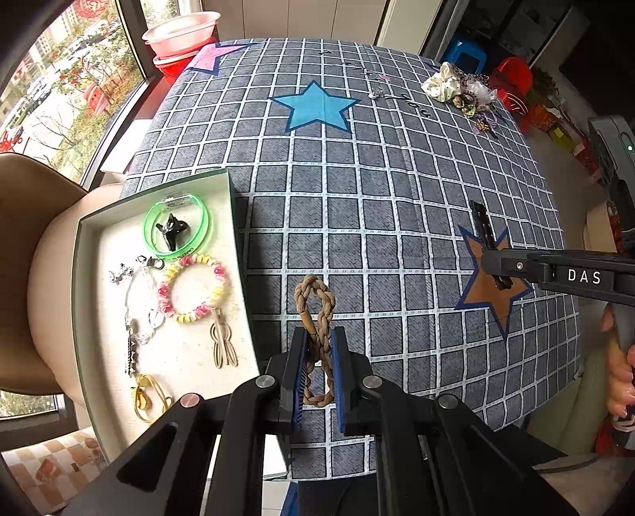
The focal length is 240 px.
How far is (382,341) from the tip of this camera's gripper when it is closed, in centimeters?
11.7

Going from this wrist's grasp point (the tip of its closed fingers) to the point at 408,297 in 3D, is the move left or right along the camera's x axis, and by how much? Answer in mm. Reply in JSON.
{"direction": "right", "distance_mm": 91}

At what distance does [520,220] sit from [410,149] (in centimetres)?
21.4

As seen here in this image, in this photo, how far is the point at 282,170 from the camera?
259 millimetres

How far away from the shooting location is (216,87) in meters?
0.29

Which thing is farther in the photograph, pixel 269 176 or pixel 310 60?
pixel 310 60

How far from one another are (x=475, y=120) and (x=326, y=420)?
1.801 ft

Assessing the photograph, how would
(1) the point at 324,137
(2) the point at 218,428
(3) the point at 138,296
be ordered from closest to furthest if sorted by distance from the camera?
(2) the point at 218,428 → (3) the point at 138,296 → (1) the point at 324,137

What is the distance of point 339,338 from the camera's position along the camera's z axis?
107 millimetres

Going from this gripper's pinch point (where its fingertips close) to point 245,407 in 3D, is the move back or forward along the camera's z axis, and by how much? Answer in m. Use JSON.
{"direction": "back", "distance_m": 0.066}

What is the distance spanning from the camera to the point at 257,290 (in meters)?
0.23

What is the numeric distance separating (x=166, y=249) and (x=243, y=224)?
3.44 inches

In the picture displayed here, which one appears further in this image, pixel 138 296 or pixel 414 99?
pixel 414 99

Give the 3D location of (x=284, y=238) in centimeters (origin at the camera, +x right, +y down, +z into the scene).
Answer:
(-3.5, -3.2, 24.0)

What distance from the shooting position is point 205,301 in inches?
8.18

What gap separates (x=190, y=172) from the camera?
0.25 metres

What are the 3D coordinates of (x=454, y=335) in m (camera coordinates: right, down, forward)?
(0.147, 0.070, 0.233)

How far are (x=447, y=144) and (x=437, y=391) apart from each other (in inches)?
13.47

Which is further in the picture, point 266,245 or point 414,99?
point 414,99

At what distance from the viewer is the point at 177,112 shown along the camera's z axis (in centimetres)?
27.3

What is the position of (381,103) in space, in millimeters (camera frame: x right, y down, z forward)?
(97, -263, 312)

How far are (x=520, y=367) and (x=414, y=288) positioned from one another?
0.21 meters

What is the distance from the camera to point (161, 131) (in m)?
0.26

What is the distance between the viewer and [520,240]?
279mm

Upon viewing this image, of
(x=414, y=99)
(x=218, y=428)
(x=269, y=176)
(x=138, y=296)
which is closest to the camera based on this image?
(x=218, y=428)

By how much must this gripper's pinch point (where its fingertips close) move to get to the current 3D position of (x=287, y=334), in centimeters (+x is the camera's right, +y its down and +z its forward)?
(-3.0, 2.3, 8.8)

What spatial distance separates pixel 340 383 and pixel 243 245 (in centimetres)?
18.7
